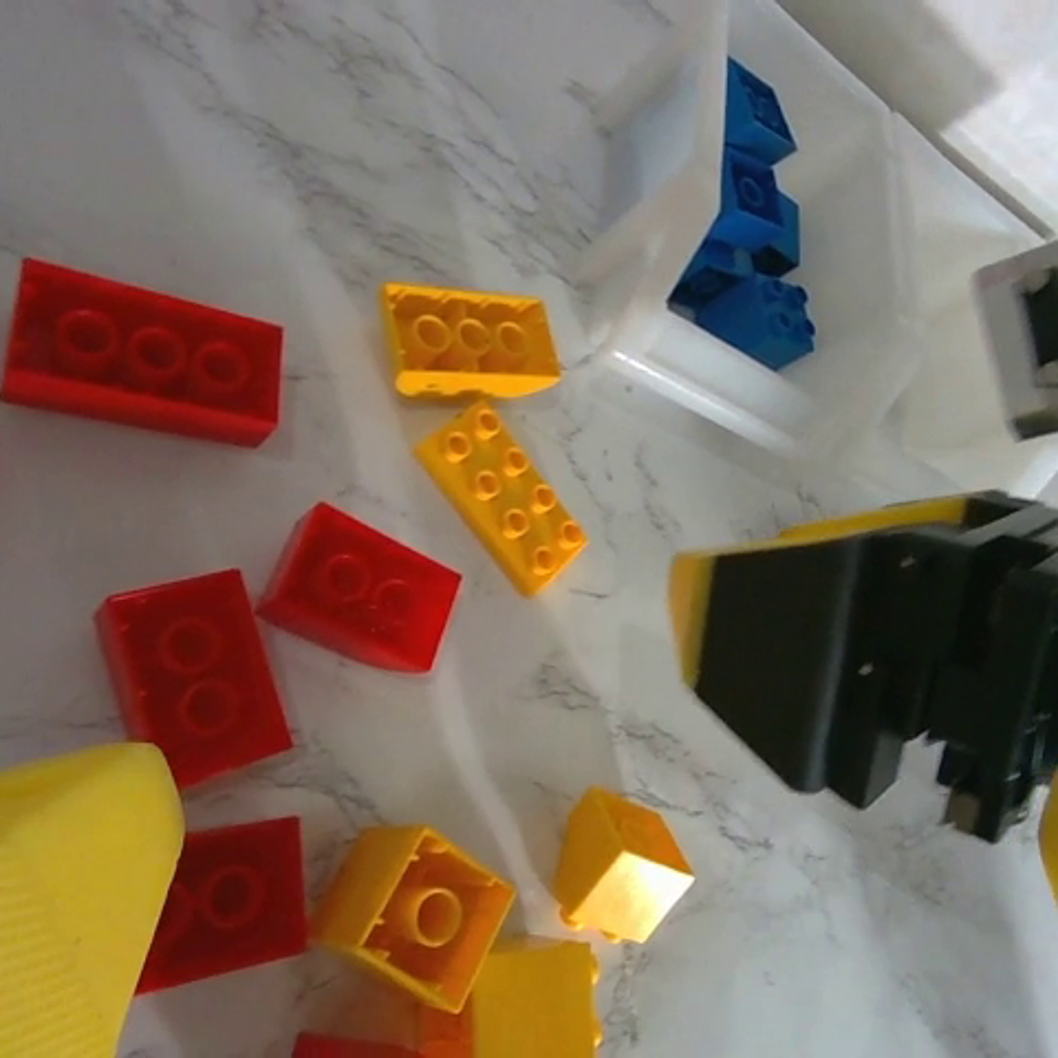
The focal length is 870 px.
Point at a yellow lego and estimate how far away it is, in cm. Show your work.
Pixel: (474, 461)
Edges: (450, 426), (559, 574)
Apparent size = √((559 − 450)² + (574 − 426)²) = 184 px
True size ≈ 6.1 cm
Distance from the camera = focal length × true size ÷ apparent size = 870 × 6.1 ÷ 184 = 28.8 cm
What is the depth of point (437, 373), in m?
0.28
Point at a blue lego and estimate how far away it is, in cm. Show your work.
Pixel: (759, 318)
Edges: (727, 294), (814, 345)
Apparent size = √((814 − 727)² + (345 − 294)²) = 101 px
True size ≈ 4.4 cm
Distance from the camera = focal length × true size ÷ apparent size = 870 × 4.4 ÷ 101 = 37.9 cm
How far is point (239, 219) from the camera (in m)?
0.27
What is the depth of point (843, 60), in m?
0.60
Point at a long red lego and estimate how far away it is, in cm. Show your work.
Pixel: (106, 351)
Edges: (135, 424), (159, 294)
Apparent size = √((159 − 135)² + (424 − 294)²) = 132 px
True size ≈ 3.5 cm
Distance from the camera = focal length × true size ÷ apparent size = 870 × 3.5 ÷ 132 = 23.1 cm
